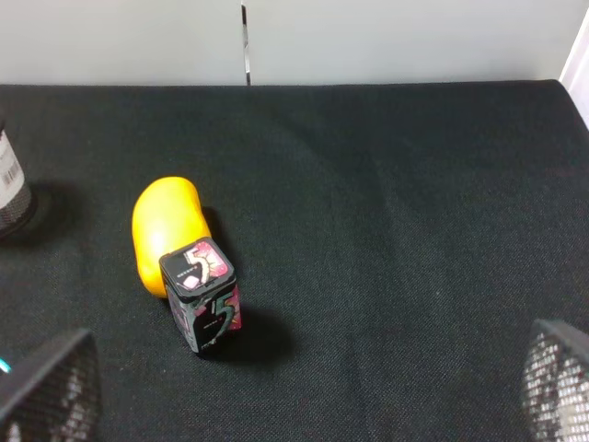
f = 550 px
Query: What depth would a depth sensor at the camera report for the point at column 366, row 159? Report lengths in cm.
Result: Roughly 57.6 cm.
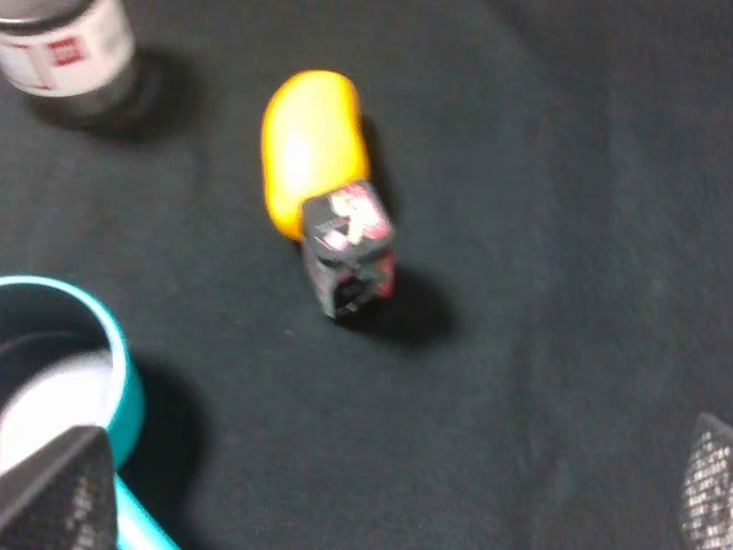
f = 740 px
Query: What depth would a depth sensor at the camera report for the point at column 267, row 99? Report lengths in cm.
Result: Roughly 52.4 cm.
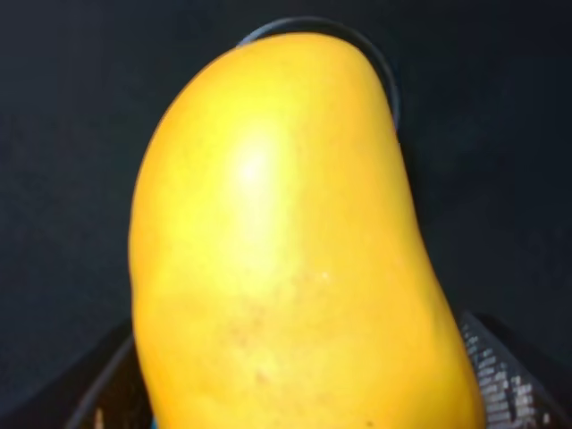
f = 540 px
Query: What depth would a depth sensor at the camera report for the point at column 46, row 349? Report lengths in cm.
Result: Roughly 36.2 cm.
